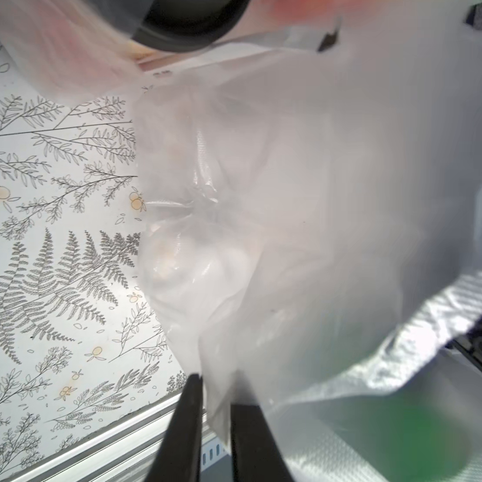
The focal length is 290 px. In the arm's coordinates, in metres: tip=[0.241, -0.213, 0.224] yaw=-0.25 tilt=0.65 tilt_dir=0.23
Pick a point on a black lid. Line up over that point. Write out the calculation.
Black lid: at (201, 1)
Going straight down, the gripper lands at: (83, 243)
Error right in the picture ≈ 0.011 m
Error up in the picture ≈ 0.116 m
Picture right, in the arm's axes = (cos(yaw), sin(yaw)) = (cos(-0.25), sin(-0.25)) = (0.969, -0.247)
Picture up, in the arm's axes = (-sin(yaw), cos(yaw)) = (0.247, 0.969)
Move = error right × picture right + error up × picture up = 0.011 × (0.969, -0.247) + 0.116 × (0.247, 0.969) = (0.039, 0.110) m
Target = tip + move = (0.241, -0.213) + (0.039, 0.110) = (0.280, -0.103) m
Distance to move = √(0.039² + 0.110²) = 0.117 m
Lined up before moving (within 0.02 m)? 0.117 ≥ 0.02, so no
